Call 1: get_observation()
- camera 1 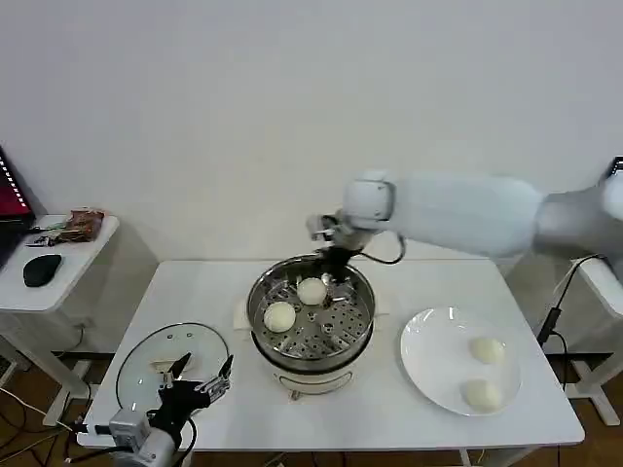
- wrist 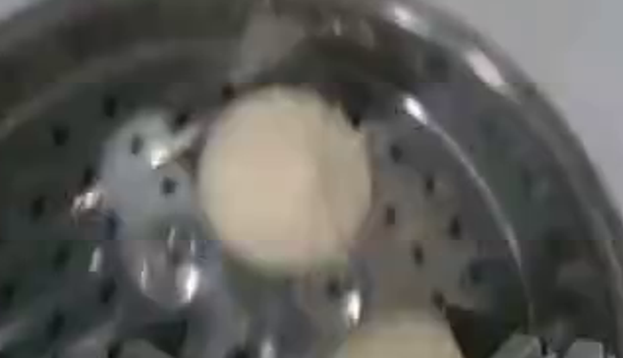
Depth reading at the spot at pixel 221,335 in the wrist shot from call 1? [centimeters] 27.6cm.
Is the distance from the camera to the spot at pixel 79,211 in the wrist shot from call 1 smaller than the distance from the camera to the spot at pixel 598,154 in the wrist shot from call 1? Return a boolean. True
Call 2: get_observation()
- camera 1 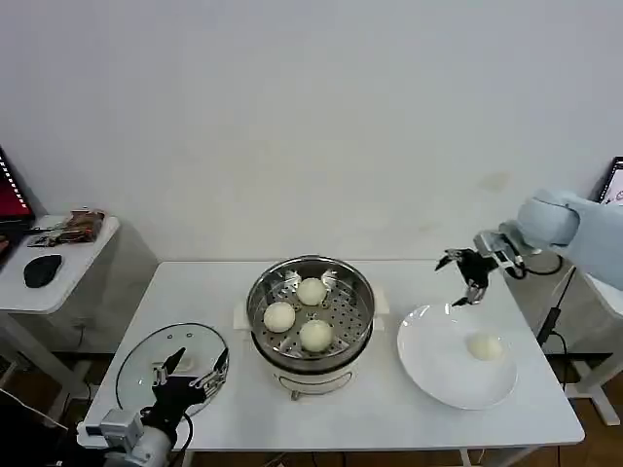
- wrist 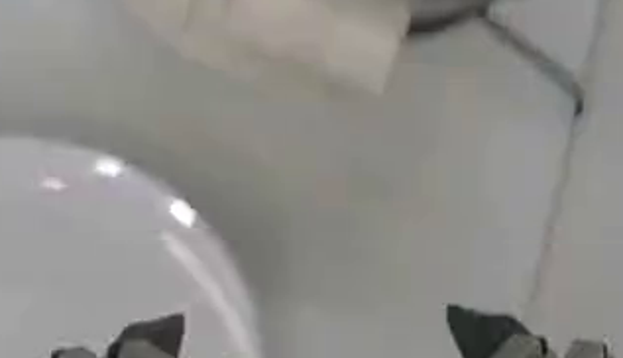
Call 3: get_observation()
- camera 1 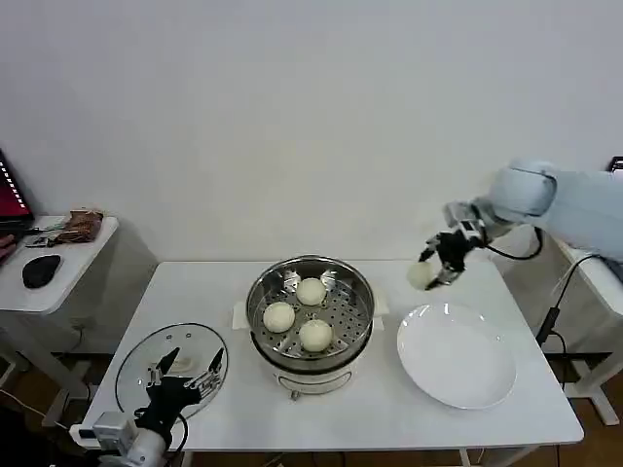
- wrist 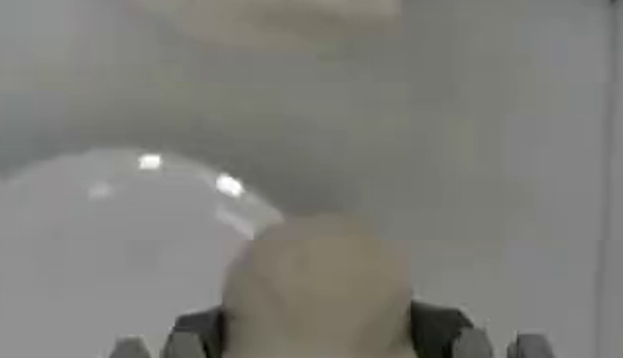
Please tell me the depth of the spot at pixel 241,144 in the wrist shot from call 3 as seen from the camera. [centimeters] 45.8cm.
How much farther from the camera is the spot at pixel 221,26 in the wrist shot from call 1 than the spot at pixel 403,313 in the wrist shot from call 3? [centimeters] 8.5cm.
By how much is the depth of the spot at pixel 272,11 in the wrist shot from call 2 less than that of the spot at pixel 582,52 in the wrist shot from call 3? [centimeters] 28.3cm.
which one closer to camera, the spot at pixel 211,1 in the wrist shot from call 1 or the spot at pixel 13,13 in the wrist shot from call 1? The spot at pixel 13,13 in the wrist shot from call 1.
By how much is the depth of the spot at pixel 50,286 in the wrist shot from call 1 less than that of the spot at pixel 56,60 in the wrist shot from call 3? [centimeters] 16.5cm.
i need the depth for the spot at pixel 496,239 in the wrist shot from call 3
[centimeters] 50.9cm.
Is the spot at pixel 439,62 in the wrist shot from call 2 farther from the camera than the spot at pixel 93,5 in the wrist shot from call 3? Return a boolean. True
